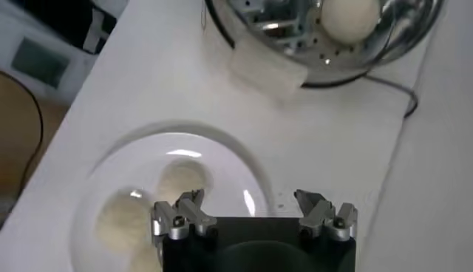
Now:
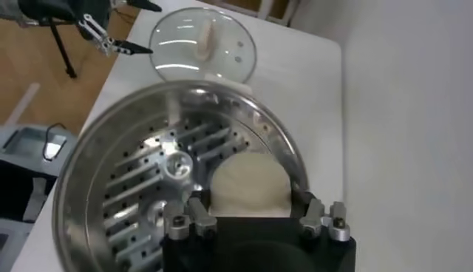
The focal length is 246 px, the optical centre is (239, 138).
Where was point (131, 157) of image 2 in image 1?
out of view
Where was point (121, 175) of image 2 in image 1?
out of view
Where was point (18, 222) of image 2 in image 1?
[78, 49]
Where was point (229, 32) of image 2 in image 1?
out of view
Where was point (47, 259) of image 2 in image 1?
[138, 40]
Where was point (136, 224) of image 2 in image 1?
out of view
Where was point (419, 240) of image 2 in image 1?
out of view
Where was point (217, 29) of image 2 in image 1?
out of view
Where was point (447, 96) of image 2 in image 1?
out of view
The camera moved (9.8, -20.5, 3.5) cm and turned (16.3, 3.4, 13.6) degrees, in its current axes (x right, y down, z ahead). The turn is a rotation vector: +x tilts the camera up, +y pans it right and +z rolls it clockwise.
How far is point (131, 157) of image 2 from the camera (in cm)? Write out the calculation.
Match in image 1: out of view, so can't triangulate
Depth ≈ 35.8 cm
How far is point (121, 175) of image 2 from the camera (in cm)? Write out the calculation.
Match in image 1: out of view, so can't triangulate
Depth ≈ 34.6 cm
